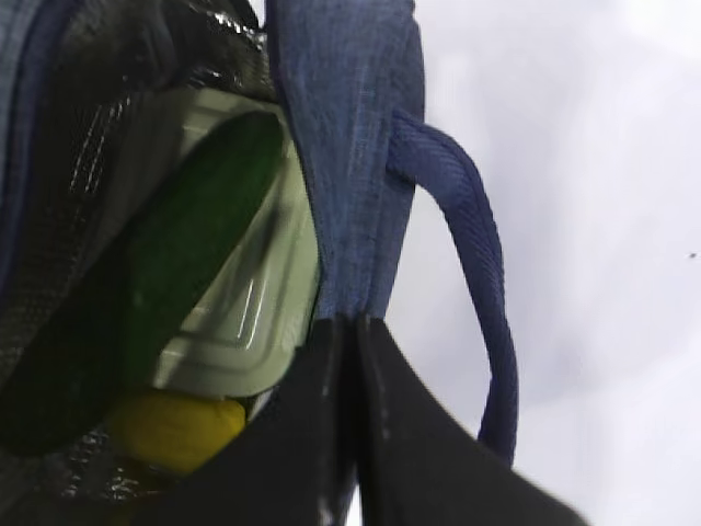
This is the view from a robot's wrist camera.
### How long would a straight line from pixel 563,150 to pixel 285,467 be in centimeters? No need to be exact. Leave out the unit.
34

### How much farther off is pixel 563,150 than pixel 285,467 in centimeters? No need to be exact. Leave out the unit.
29

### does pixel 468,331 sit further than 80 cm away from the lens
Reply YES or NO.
NO

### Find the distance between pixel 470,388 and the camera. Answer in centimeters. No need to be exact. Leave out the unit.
33

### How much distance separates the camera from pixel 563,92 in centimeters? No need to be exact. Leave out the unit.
37

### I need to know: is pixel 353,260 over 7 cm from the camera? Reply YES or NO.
YES

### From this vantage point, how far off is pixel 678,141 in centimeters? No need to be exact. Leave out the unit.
37

